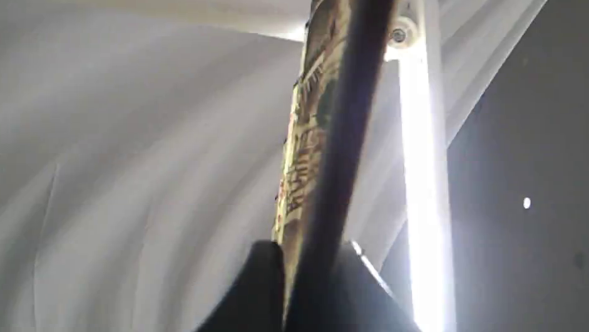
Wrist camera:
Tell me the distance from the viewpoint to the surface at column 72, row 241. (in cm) ~134.2 cm.
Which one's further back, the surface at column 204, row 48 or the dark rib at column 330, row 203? The surface at column 204, row 48.
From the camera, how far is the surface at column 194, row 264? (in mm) ~1464 mm.
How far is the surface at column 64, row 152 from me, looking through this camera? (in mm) ~1247 mm.
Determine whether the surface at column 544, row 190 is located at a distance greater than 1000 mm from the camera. Yes.
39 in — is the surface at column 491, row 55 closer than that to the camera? No.
